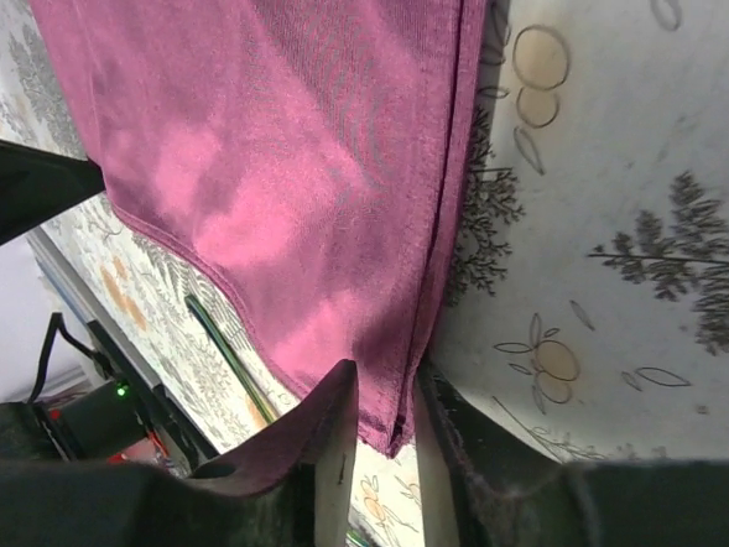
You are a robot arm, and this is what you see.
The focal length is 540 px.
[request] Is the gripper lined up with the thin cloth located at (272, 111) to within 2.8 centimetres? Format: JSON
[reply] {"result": false}
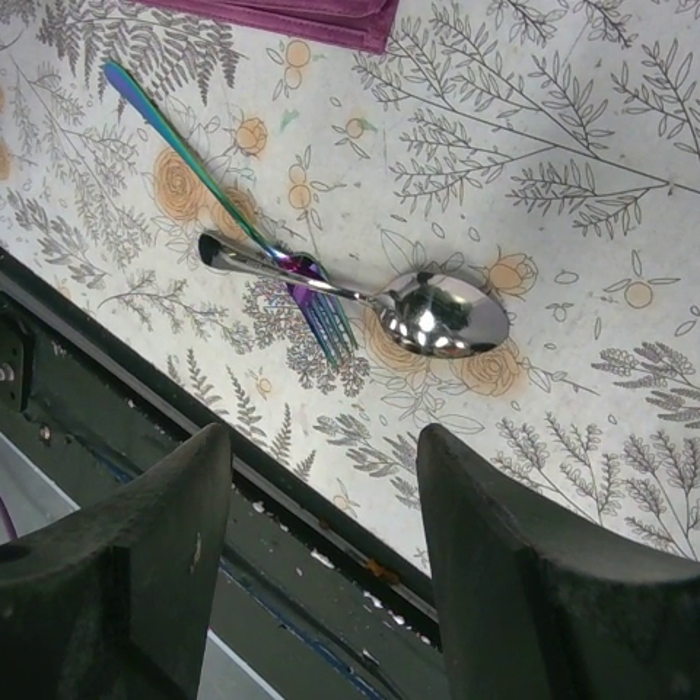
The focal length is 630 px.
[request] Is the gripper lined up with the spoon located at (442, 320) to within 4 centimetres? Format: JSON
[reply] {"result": false}
